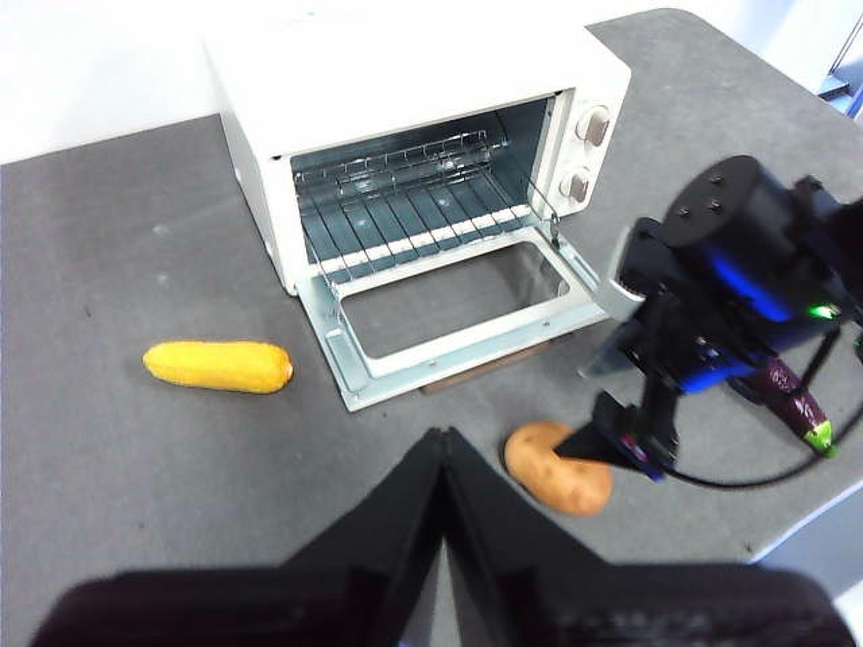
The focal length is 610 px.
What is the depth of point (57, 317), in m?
0.610
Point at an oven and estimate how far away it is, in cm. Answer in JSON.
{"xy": [406, 81], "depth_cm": 53.2}
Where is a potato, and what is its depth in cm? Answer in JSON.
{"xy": [556, 467], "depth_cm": 51.0}
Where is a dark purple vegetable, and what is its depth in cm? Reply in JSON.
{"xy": [798, 406], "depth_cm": 57.0}
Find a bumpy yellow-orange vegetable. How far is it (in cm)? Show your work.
Position in the image: (217, 365)
Edge pixels: (142, 357), (292, 370)
Size in the image = sqrt((292 - 142)**2 + (370 - 357)**2) = 151 px
True size ~ 13.6 cm
Distance from the camera = focal length * true size / size in the image = 610 * 13.6 / 151 = 54.9 cm
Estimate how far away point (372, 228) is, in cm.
66.1
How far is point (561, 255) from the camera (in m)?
0.645
